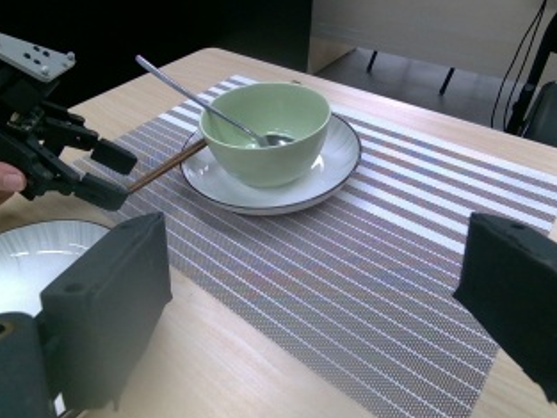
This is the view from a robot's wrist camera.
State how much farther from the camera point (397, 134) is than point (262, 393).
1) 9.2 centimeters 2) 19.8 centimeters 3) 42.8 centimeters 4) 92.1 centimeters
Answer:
2
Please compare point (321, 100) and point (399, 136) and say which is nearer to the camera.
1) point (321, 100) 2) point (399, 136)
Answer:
1
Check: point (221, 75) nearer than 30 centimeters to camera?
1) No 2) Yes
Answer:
1
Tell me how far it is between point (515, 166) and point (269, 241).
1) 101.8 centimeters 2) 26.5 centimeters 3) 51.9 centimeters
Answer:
2
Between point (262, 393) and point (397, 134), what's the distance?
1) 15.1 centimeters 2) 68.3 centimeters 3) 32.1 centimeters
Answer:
3
